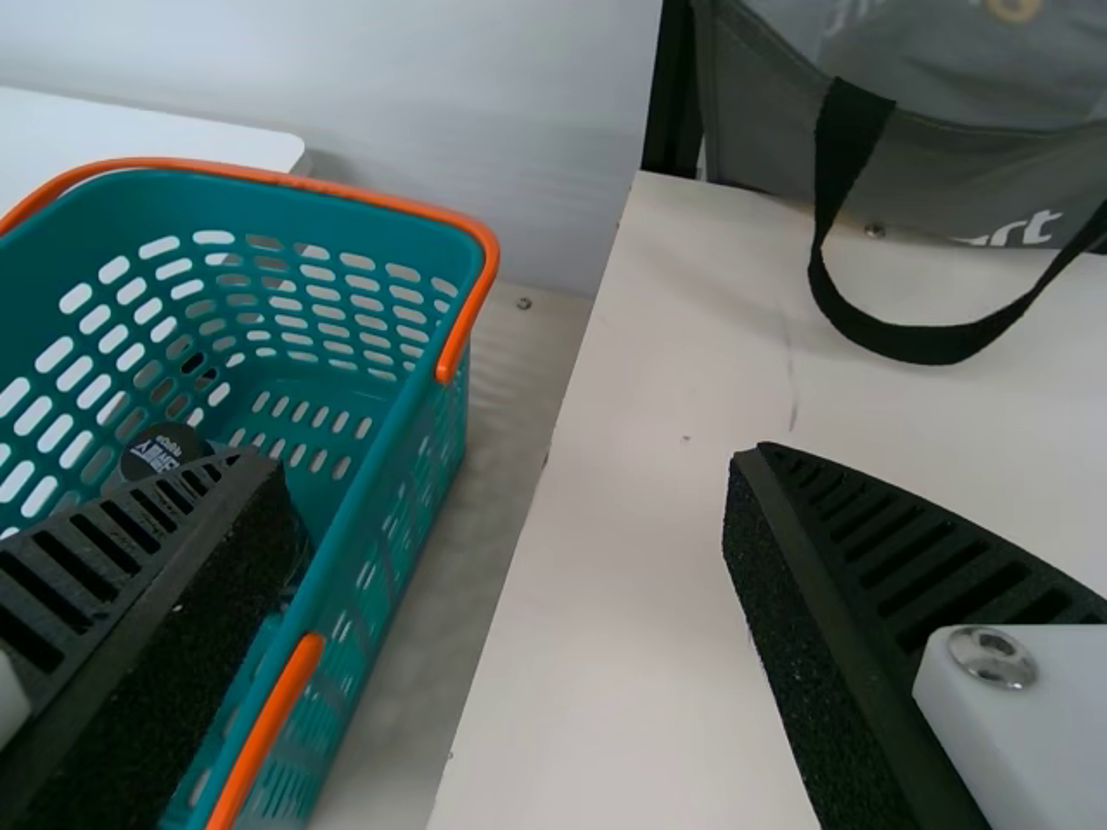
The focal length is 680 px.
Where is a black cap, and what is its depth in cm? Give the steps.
Location: (165, 450)
Edge pixels: (120, 462), (198, 434)
Span in the image = sqrt((198 - 120)**2 + (462 - 434)**2) = 83 px
Real span ~ 3.8 cm
Depth = focal length * real span / span in the image = 680 * 3.8 / 83 = 31.1 cm
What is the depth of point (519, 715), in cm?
28.8
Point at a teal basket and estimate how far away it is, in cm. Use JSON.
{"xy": [260, 194], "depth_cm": 42.4}
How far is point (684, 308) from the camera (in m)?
0.419
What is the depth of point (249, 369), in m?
0.542
